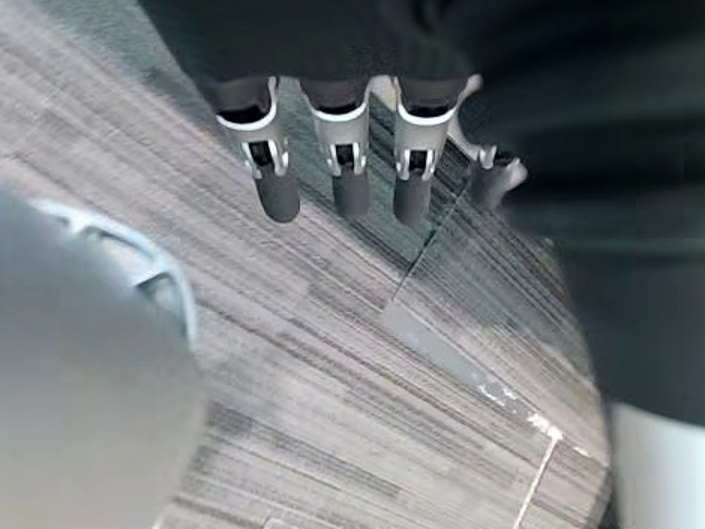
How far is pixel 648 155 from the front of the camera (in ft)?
0.17

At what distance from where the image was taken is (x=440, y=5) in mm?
63

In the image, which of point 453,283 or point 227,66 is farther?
point 453,283

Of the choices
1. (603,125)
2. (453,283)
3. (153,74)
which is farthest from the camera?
(453,283)

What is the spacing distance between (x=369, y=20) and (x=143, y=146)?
17.20 inches

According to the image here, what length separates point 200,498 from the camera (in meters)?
0.50

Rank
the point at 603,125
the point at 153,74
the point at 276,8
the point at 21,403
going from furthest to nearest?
the point at 153,74
the point at 21,403
the point at 276,8
the point at 603,125

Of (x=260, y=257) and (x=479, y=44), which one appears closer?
(x=479, y=44)

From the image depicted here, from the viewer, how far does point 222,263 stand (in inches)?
19.40

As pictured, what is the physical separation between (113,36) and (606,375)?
512mm

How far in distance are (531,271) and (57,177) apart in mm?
623

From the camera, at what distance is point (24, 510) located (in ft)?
0.39

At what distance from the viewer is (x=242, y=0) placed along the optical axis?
7.7 cm

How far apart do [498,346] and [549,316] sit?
117mm

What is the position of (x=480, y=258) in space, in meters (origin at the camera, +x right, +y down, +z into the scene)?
(0.186, -0.009, 0.653)

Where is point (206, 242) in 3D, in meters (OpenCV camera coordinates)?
(-0.154, -0.024, 0.484)

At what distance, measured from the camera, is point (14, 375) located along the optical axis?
119 millimetres

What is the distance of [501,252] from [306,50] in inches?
24.73

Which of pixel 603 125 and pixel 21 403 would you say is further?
pixel 21 403

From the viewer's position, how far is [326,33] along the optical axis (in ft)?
0.27

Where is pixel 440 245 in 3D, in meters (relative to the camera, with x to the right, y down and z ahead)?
(0.121, -0.027, 0.618)

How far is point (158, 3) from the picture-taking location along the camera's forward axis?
0.264 feet

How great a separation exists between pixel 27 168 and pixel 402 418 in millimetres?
511
